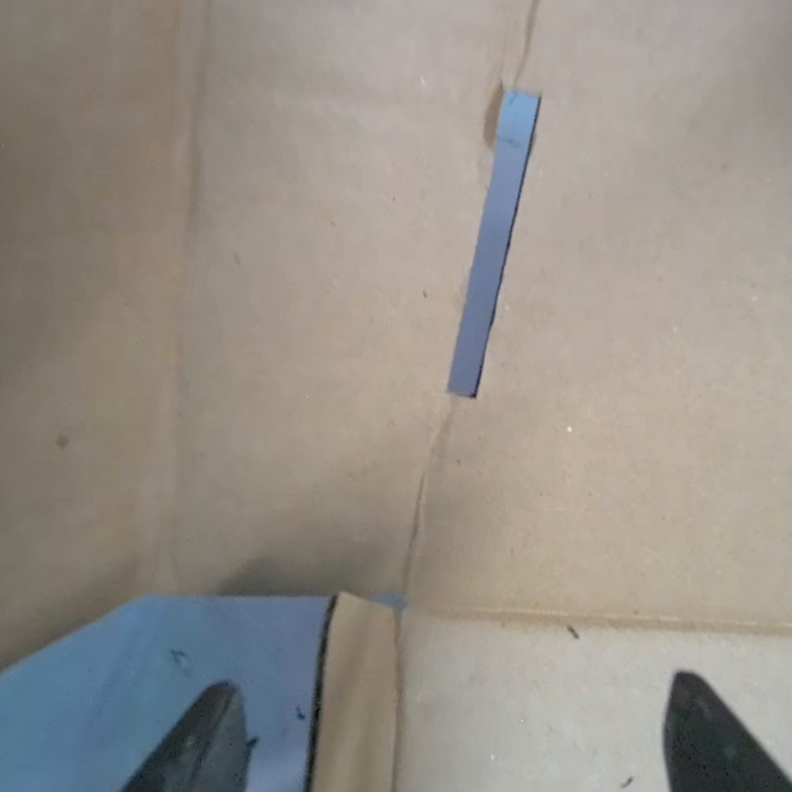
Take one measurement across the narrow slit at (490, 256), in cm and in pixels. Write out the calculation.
Actual size ≈ 6.3 cm
Edge pixels: (463, 396), (522, 92)
Apparent size = √((522 − 463)² + (396 − 92)²) = 310 px
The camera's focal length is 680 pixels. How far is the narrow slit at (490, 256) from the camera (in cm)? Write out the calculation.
Distance = focal length × actual size ÷ apparent size = 680 × 6.3 ÷ 310 = 13.8 cm
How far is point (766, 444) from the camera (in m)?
0.168
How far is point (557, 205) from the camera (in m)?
0.140
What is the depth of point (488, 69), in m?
0.128
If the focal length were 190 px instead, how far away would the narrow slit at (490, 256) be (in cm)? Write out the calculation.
Distance = focal length × actual size ÷ apparent size = 190 × 6.3 ÷ 310 = 3.9 cm
